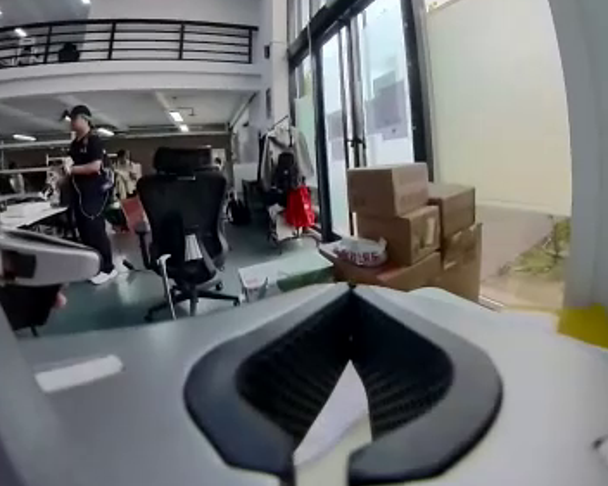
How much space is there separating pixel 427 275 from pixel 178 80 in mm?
4757

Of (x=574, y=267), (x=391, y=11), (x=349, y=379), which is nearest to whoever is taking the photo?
(x=349, y=379)

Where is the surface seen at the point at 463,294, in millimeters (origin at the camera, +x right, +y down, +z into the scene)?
(704, 273, 1085)

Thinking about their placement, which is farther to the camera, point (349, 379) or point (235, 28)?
point (235, 28)

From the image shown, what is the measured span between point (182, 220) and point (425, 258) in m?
1.337

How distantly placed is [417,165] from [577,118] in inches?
23.16

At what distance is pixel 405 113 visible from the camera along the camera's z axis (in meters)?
1.527

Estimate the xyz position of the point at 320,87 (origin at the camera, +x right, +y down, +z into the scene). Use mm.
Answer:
(140, -1738, 2593)

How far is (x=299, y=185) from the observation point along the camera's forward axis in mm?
2739

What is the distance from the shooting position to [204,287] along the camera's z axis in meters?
2.029

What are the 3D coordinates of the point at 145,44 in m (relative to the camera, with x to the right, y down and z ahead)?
(-2.899, -3.081, 3.361)

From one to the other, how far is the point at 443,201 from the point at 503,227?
513 mm

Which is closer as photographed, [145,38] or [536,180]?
[536,180]

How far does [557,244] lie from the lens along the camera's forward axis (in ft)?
2.878

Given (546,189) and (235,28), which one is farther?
(235,28)

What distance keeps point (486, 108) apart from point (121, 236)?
5101mm

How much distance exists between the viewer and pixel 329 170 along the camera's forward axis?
2.878 m

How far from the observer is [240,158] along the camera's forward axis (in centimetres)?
468.3

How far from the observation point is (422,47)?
118.1 cm

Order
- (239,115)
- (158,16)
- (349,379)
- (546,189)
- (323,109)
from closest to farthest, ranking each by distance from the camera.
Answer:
(349,379) < (546,189) < (323,109) < (158,16) < (239,115)

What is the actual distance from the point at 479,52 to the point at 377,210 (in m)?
1.045

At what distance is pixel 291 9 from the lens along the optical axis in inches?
118.02

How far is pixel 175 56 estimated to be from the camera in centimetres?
362.6
